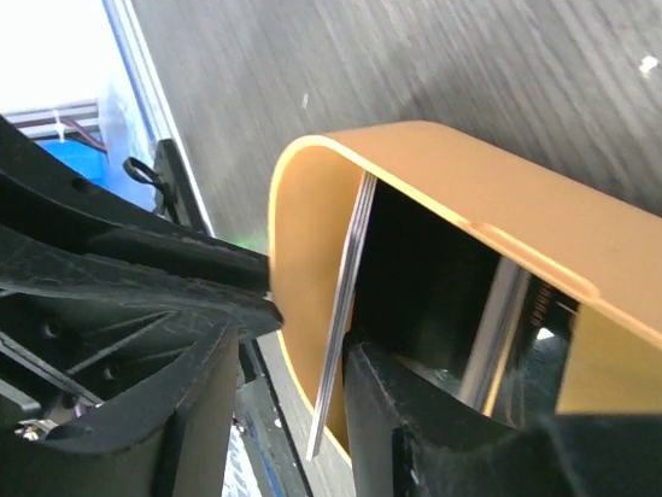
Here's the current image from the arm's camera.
Prompt: Give the 3D distance separating the spot at (x=160, y=440) and the spot at (x=633, y=9).
Response: 4.6 inches.

Prompt: What distance separates the spot at (x=311, y=196) from the camera?
Response: 6.5 inches.

Prompt: The spot at (x=162, y=199) is less than 9 inches from camera, true? Write 1 for yes and 0 for no.
Response: 0

Prompt: The spot at (x=160, y=440) and the spot at (x=314, y=358): which of them is farther from the lens?
Response: The spot at (x=314, y=358).

Prompt: How far is the spot at (x=605, y=349) from me, looking through this camera?
Response: 4.6 inches.

